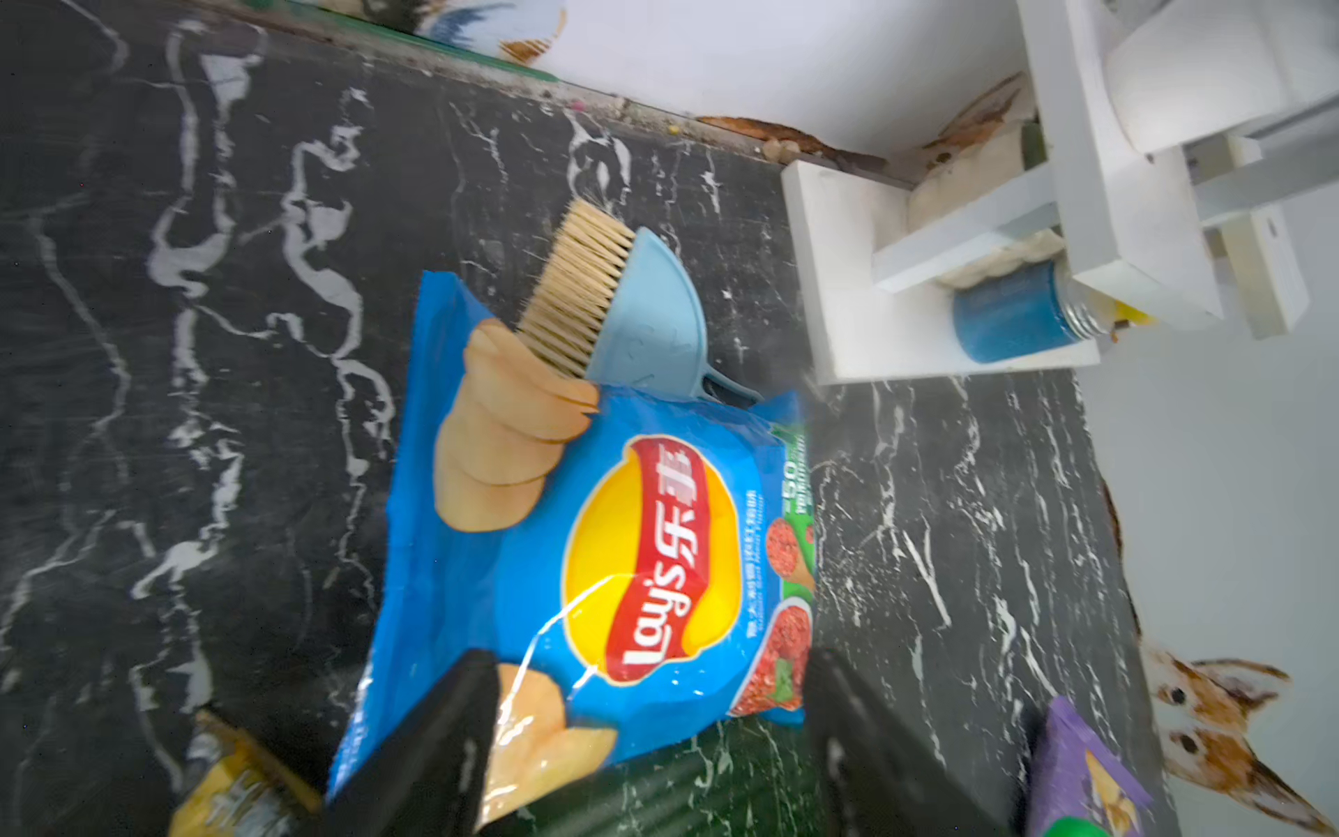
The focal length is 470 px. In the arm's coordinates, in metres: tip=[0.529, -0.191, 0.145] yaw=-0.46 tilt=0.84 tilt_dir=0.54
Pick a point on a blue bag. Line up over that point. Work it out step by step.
Blue bag: pixel (593, 552)
Going straight down, the gripper lands at: (575, 629)
Error right in the image ≈ 0.005 m
Error up in the image ≈ 0.020 m
Image right, in the arm's axes = (cos(yaw), sin(yaw)) = (cos(-0.46), sin(-0.46)) = (0.896, -0.444)
Image up, in the arm's axes = (-sin(yaw), cos(yaw)) = (0.444, 0.896)
Move = error right × image right + error up × image up = 0.005 × (0.896, -0.444) + 0.020 × (0.444, 0.896) = (0.013, 0.016) m
New position = tip + move = (0.529, -0.191) + (0.013, 0.016) = (0.542, -0.175) m
Distance to move = √(0.013² + 0.016²) = 0.021 m
Lined up to begin with (within 0.02 m)? 0.021 ≥ 0.02, so no
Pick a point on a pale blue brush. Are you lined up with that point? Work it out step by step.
Pale blue brush: pixel (652, 312)
Going straight down, the gripper lands at: (575, 629)
Error right in the image ≈ 0.070 m
Error up in the image ≈ 0.133 m
Image right, in the arm's axes = (cos(yaw), sin(yaw)) = (cos(-0.46), sin(-0.46)) = (0.896, -0.444)
Image up, in the arm's axes = (-sin(yaw), cos(yaw)) = (0.444, 0.896)
Move = error right × image right + error up × image up = 0.070 × (0.896, -0.444) + 0.133 × (0.444, 0.896) = (0.122, 0.088) m
New position = tip + move = (0.529, -0.191) + (0.122, 0.088) = (0.651, -0.103) m
Distance to move = √(0.122² + 0.088²) = 0.150 m
Lined up (within 0.02 m)? 0.150 ≥ 0.02, so no
